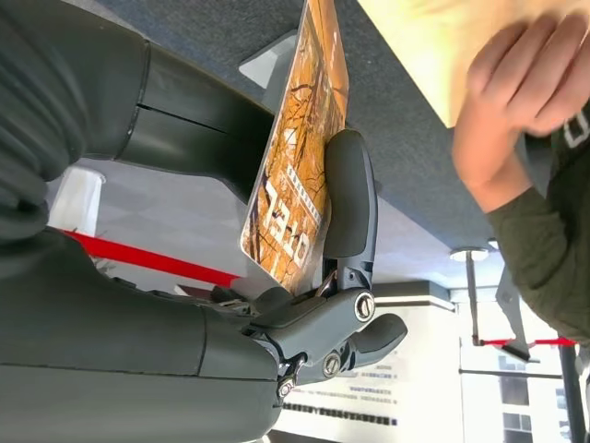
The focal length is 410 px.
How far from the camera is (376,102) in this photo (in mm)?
1665

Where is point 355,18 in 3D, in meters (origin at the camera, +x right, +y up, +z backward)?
(0.192, 0.639, -1.285)

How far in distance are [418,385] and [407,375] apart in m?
0.132

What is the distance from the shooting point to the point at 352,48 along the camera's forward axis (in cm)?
140.6

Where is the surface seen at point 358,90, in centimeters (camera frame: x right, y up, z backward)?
(25.0, 51.3, -160.5)

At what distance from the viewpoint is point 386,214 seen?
8.779ft

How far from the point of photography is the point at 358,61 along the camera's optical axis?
1.459 meters

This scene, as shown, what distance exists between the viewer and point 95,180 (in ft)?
7.814

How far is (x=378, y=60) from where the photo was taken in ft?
4.731

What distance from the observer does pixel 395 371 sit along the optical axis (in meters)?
3.847

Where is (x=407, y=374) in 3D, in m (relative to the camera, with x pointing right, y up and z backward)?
(1.051, -1.427, -3.786)

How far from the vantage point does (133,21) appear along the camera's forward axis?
54.56 inches

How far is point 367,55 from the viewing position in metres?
1.429
